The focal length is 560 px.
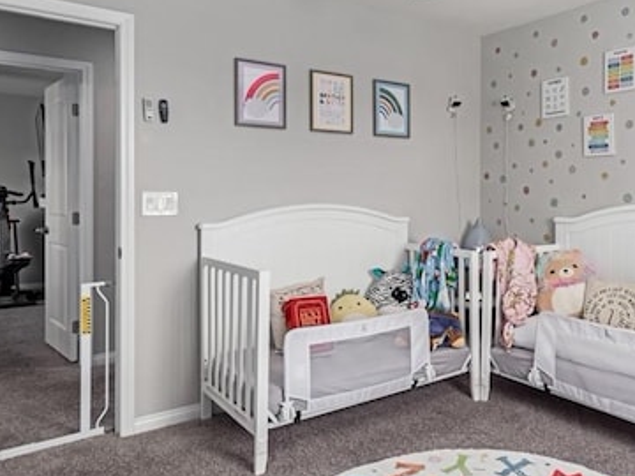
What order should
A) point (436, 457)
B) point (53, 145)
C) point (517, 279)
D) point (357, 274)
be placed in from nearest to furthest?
point (436, 457), point (517, 279), point (357, 274), point (53, 145)

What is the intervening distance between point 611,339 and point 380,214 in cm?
159

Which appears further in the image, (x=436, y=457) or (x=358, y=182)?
(x=358, y=182)

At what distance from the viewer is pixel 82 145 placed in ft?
13.3

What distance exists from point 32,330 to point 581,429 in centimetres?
443

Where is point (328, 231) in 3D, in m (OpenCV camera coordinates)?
(0.08, -0.04, 3.30)

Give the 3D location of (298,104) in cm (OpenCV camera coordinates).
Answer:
(-9, -76, 319)

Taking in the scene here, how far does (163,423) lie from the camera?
2967mm

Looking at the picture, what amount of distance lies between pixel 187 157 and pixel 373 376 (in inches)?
55.7

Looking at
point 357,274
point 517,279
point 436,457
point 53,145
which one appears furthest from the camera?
point 53,145

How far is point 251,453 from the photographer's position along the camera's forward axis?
2591 millimetres

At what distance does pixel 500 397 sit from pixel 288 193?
164 cm

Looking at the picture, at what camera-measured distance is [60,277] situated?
441 centimetres

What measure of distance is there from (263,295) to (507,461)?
1.23 meters

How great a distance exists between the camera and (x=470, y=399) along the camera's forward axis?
303 centimetres

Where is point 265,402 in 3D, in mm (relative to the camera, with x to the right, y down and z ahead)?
(-192, 661, 2376)

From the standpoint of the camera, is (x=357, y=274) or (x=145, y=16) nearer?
(x=145, y=16)

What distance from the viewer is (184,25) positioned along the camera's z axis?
9.43ft

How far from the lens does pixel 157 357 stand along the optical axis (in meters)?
2.96

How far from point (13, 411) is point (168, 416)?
884mm

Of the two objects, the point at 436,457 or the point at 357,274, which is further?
the point at 357,274

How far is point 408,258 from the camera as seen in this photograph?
3.52 m

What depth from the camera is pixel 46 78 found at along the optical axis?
18.7ft
